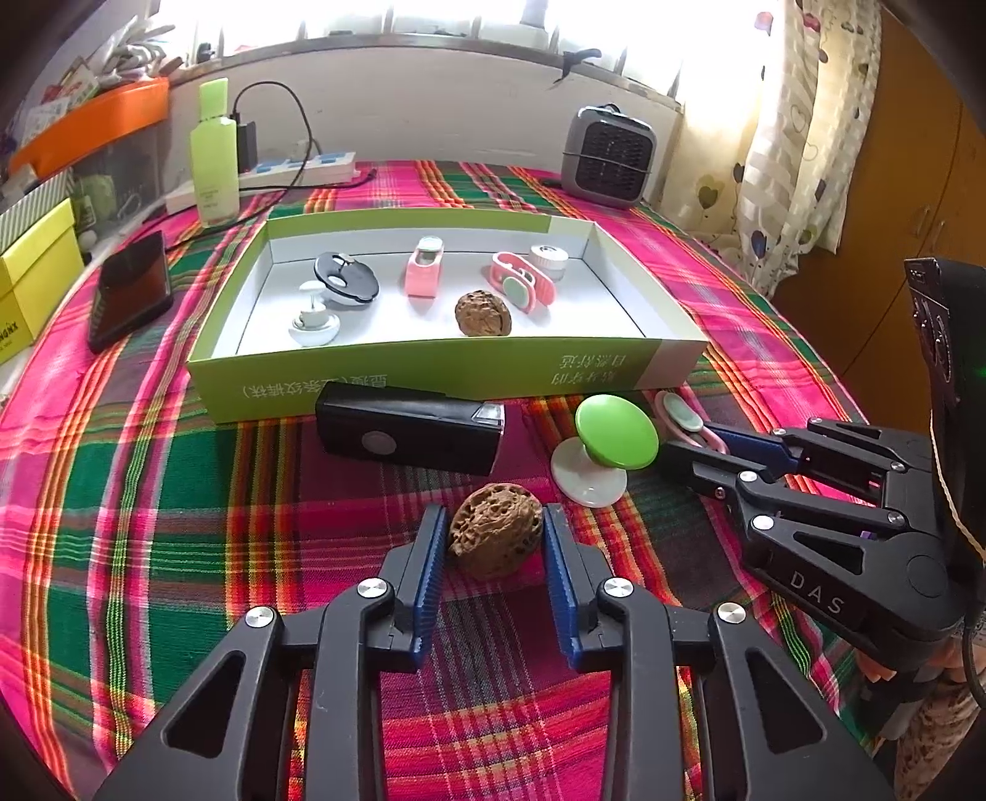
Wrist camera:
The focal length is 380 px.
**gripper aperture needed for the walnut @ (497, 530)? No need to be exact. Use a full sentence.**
The estimated width of the walnut @ (497, 530) is 3 cm.

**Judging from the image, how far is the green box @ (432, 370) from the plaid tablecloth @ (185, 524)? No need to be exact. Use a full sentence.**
From the green box @ (432, 370) to the plaid tablecloth @ (185, 524) it is 12 cm.

